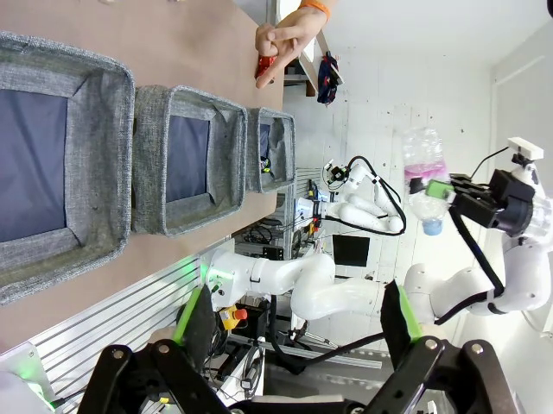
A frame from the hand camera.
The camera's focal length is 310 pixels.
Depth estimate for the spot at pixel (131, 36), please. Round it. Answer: 0.4 m
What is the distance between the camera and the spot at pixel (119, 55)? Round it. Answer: 0.4 m
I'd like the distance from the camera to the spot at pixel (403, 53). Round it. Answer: 3.5 m
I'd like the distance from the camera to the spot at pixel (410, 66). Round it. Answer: 3.5 m
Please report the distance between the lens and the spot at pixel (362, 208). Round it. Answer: 2.3 m
